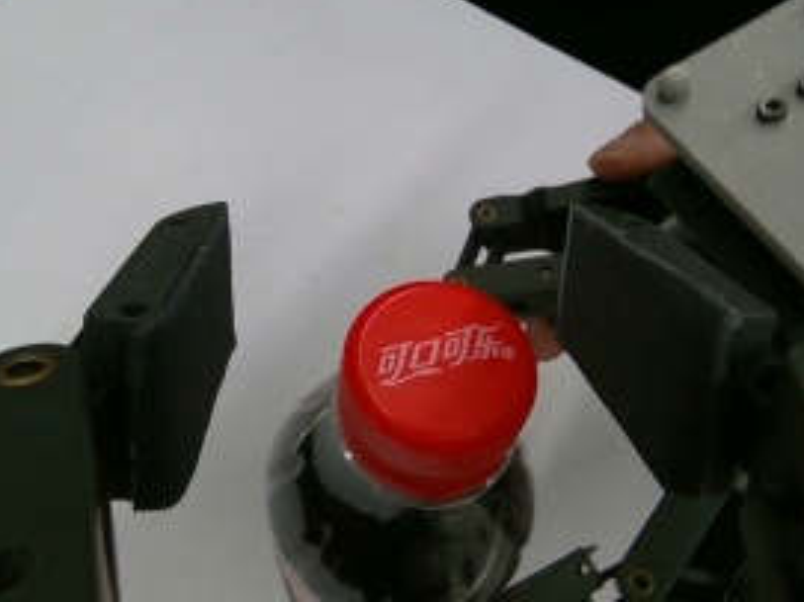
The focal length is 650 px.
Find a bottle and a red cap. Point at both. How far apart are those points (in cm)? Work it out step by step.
Bottle: at (402, 505), depth: about 12.8 cm
Red cap: at (437, 384), depth: about 11.3 cm
Difference across the image: about 2.8 cm
Depth difference = 12.8 - 11.3 = 1.5 cm
Distance = sqrt(difference across the image^2 + depth difference^2) = sqrt(2.8^2 + 1.5^2) = 3.2 cm
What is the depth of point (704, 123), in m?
0.123
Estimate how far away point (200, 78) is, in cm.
39.9
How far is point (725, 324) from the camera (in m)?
0.075
